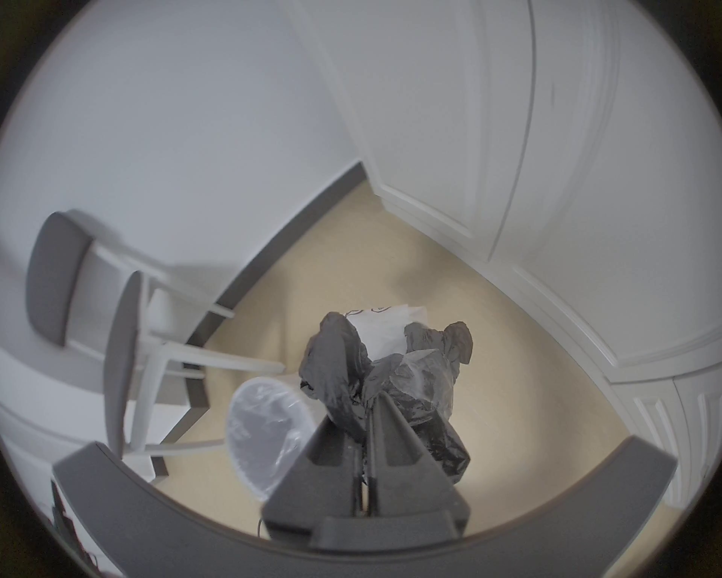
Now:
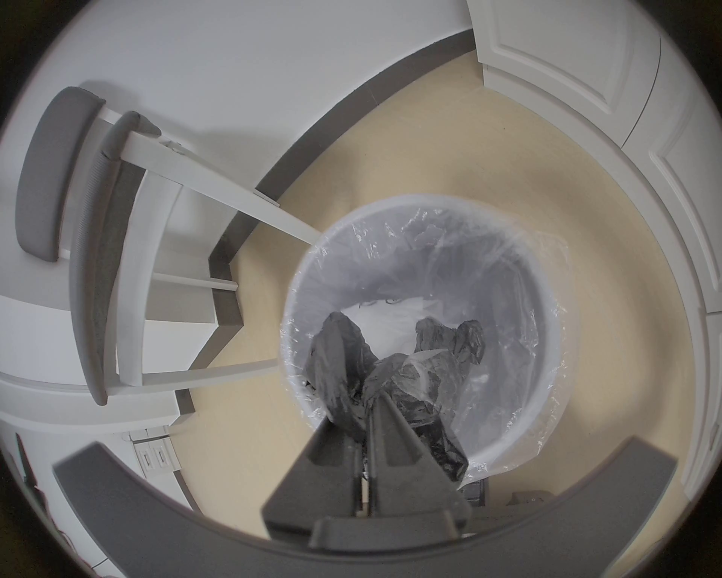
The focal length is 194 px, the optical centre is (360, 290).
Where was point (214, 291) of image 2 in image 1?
[186, 380]
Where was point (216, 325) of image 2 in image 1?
[188, 407]
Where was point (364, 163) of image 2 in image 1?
[292, 290]
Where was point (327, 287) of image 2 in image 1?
[244, 410]
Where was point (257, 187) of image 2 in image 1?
[216, 302]
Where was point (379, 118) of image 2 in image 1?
[306, 246]
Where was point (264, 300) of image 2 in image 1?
[224, 391]
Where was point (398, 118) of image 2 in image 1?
[318, 248]
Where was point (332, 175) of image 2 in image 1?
[271, 297]
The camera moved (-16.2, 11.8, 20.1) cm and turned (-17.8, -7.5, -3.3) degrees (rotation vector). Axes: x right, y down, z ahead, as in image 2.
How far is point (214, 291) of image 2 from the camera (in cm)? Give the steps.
Match in image 1: (186, 380)
Lens distortion: too large to triangulate
Depth by eye ≈ 57.2 cm
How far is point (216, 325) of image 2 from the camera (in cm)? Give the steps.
Match in image 1: (188, 407)
Lens distortion: too large to triangulate
Depth by eye ≈ 52.4 cm
